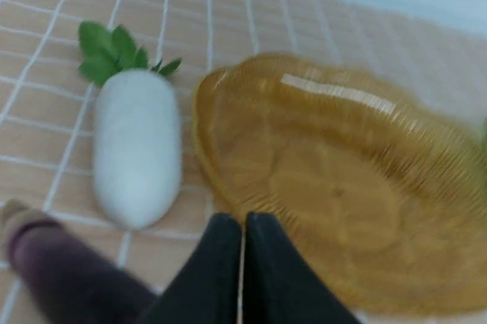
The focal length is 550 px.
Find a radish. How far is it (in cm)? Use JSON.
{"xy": [137, 135], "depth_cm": 31.9}
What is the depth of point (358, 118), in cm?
45.9
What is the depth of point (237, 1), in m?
0.645
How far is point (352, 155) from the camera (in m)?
0.447
